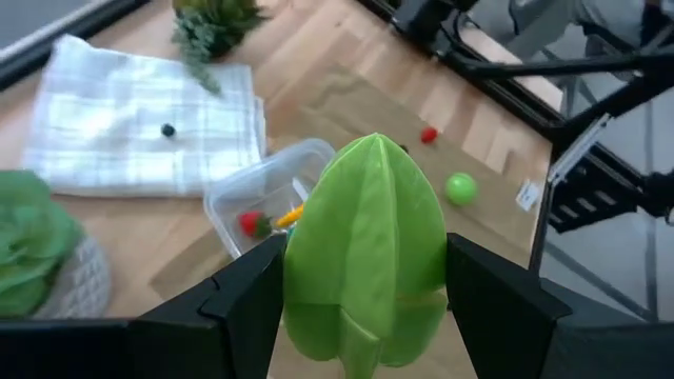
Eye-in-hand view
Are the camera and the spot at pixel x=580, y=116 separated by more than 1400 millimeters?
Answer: No
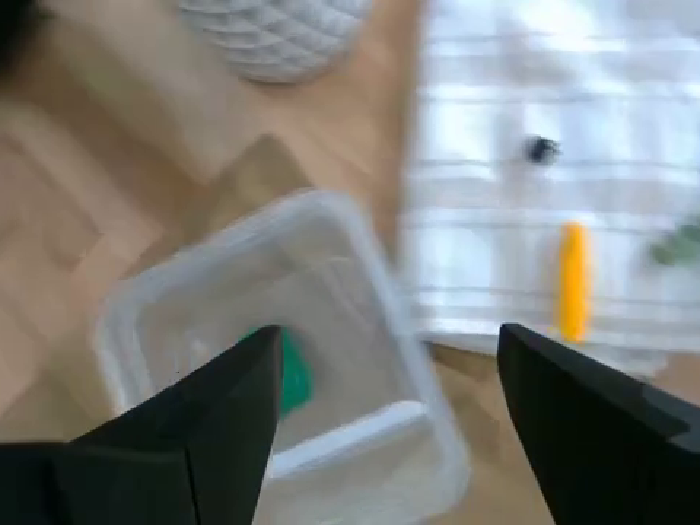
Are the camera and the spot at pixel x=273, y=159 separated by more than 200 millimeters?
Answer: Yes
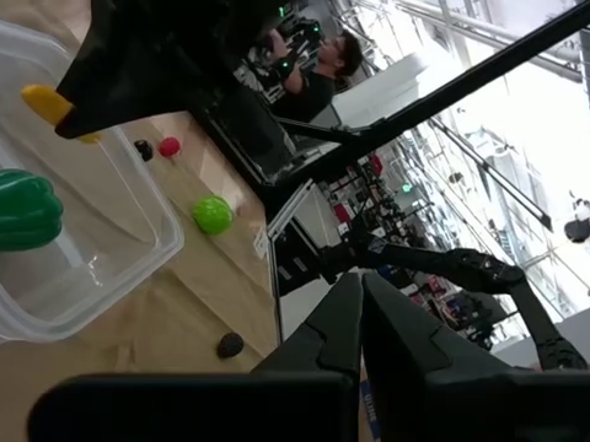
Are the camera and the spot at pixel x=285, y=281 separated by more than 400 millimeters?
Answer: Yes
